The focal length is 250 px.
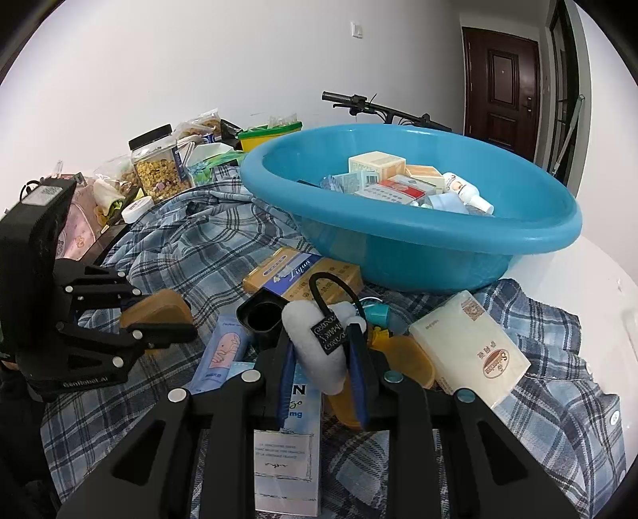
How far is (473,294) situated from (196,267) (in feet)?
0.90

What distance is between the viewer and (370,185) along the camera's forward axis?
0.26 m

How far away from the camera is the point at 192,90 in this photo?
0.54 metres

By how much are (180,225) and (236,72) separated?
699mm

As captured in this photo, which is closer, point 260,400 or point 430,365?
point 260,400

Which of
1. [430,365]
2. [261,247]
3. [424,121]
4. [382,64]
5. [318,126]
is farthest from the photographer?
[382,64]

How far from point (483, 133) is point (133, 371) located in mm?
4211

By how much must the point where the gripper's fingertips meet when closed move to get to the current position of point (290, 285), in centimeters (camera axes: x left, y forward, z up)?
(2.1, 4.5, 2.3)

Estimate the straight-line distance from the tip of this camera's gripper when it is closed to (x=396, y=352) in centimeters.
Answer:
4.5

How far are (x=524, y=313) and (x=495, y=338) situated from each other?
0.08 metres

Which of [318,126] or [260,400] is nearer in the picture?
[260,400]

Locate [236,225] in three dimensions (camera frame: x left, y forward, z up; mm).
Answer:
(104, 298, 51)

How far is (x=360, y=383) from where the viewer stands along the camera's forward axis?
0.08m

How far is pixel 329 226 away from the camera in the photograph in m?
0.15

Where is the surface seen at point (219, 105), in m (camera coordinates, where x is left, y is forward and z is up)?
(0.327, 0.638, 0.534)

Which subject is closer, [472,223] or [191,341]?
[472,223]

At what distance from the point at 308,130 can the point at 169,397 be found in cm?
34.5

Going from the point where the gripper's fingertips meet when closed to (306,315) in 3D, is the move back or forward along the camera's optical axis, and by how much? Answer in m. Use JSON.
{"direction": "back", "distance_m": 0.025}

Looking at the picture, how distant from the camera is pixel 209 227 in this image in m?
0.29

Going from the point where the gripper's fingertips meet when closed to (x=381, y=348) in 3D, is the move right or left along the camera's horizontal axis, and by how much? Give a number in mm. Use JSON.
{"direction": "right", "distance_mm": 36}

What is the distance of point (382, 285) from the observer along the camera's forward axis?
0.18 m

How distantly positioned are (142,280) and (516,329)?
0.36m

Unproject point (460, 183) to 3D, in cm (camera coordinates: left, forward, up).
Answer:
(-19.3, 27.9, 11.1)

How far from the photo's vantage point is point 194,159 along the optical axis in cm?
40.9

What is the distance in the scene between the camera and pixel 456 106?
92.38 inches

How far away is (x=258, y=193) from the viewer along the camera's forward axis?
5.72 inches

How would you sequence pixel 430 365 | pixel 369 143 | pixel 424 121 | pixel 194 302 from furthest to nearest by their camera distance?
pixel 424 121 > pixel 369 143 > pixel 194 302 > pixel 430 365
